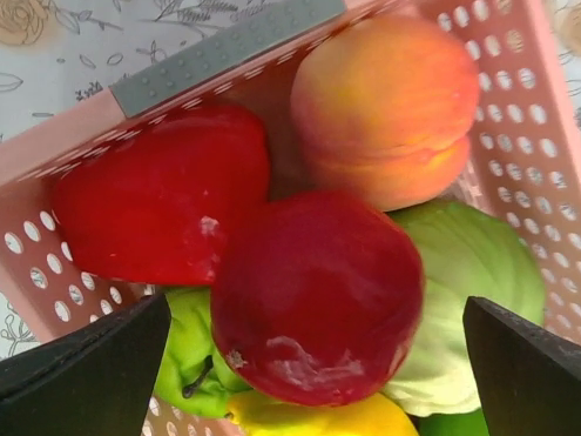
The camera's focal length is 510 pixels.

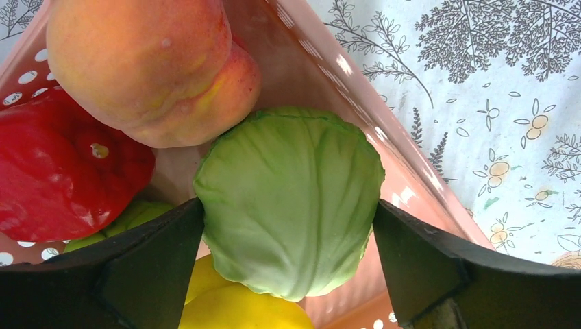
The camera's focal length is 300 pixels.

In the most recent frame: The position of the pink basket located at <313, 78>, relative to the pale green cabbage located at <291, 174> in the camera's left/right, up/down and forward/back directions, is 1.3 centimeters right, 5.4 centimeters up and 4.9 centimeters forward.
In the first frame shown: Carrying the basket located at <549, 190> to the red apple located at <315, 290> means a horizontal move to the left in the frame.
